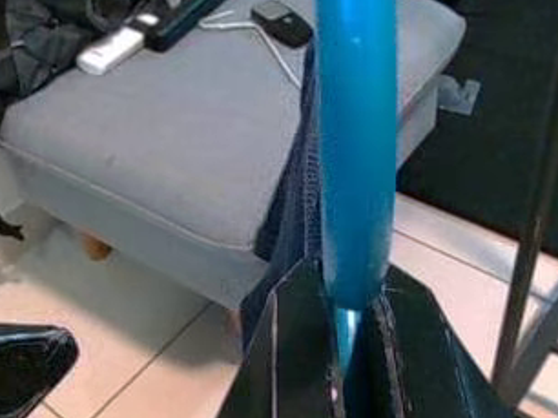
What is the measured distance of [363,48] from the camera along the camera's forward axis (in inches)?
2.69

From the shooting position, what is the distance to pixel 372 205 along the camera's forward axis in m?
0.072

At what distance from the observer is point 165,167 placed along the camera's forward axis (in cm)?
82.2

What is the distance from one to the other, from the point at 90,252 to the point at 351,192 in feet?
3.926

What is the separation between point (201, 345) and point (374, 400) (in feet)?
3.395

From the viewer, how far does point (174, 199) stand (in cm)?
80.3

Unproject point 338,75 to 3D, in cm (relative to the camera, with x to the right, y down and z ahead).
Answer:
(0.6, -1.3, 6.9)

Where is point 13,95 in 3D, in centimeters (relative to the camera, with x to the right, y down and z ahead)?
(-34.1, -14.7, 93.3)

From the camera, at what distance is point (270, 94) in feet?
2.935

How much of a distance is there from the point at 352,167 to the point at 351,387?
26 mm

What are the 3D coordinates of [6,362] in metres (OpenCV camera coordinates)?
(-0.041, 0.023, 0.110)

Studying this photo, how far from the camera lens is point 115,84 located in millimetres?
940

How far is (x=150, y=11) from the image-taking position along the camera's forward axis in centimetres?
102.6

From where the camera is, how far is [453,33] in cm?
101.5

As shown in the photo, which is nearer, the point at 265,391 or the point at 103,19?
the point at 265,391

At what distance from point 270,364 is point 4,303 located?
1203 mm

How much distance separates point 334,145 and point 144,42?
0.969 meters

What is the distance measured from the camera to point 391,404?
73 millimetres

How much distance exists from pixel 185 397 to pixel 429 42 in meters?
0.592
